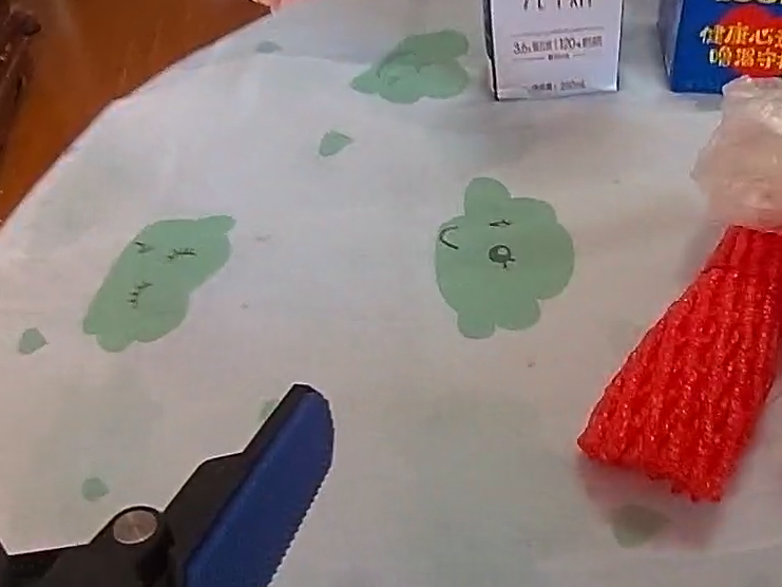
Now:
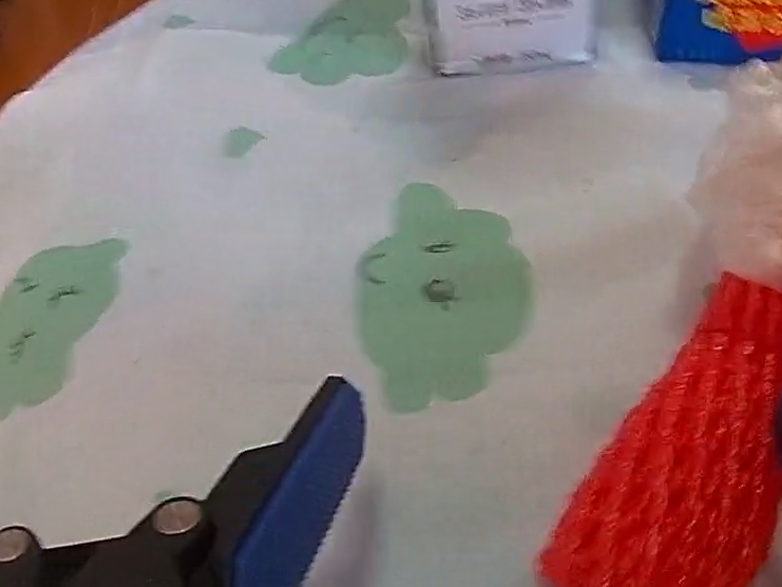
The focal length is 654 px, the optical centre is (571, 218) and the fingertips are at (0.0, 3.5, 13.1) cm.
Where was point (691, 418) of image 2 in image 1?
[696, 319]
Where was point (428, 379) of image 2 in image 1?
[493, 316]
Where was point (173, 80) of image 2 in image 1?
[269, 94]
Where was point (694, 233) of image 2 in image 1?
[701, 214]
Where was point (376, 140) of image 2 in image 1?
[445, 146]
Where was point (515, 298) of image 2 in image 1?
[560, 259]
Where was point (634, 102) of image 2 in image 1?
[652, 122]
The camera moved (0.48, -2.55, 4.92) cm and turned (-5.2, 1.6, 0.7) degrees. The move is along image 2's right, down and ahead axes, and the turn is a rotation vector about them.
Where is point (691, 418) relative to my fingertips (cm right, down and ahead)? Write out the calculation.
Same point in image 1: (696, 319)
Lens distortion: small
With the camera's turn undone = (696, 319) rotated by (5.2, -1.6, -0.7) degrees = (677, 257)
Shift in y = 257 - 418 = -161 px
Pixels from centre = 257 - 218 = 39 px
Depth = (focal length · move down - pixels from centre · move ahead) / shift = (654 · (-2.55) - 39 · 4.92) / (-161) = (-1667.7 - 191.88) / (-161) = -1859.58 / (-161) = 11.6 cm
Right of the camera ≈ 2.2 cm
Down from the camera ≈ 3.7 cm
Offset = (right, down, depth) - fingertips = (2.2, 3.7, 11.6) - (0.0, 3.5, 13.1) = (2.2, 0.2, -1.5) cm
Between the fingers? maybe
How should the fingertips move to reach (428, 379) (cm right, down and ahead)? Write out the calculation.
Same point in image 1: (493, 316)
Lens distortion: small
With the camera's turn undone = (493, 316) rotated by (5.2, -1.6, -0.7) degrees = (476, 257)
Shift in y = 257 - 379 = -122 px
Pixels from centre = 257 - 218 = 39 px
Depth = (focal length · move down - pixels from centre · move ahead) / shift = (654 · (-2.55) - 39 · 4.92) / (-122) = (-1667.7 - 191.88) / (-122) = -1859.58 / (-122) = 15.2 cm
Right of the camera ≈ -3.5 cm
Down from the camera ≈ 3.9 cm
Offset = (right, down, depth) - fingertips = (-3.5, 3.9, 15.2) - (0.0, 3.5, 13.1) = (-3.5, 0.4, 2.1) cm
Between the fingers? no
